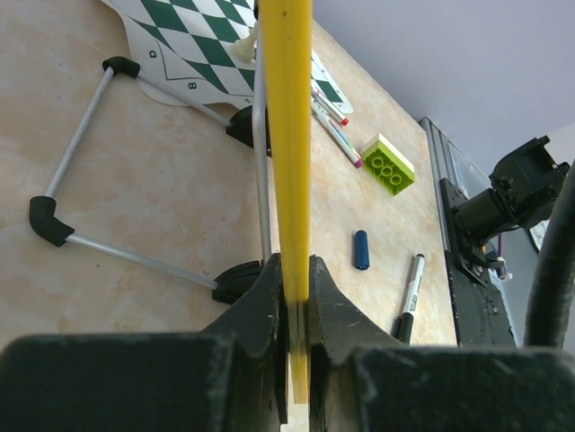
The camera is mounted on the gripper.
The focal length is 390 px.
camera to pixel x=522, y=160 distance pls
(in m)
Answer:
0.474
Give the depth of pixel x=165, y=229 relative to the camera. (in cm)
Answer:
23.1
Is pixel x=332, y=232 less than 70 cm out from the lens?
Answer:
yes
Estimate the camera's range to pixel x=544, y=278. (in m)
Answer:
0.088
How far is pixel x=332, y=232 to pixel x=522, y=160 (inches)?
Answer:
11.6
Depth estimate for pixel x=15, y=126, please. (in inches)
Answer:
8.0
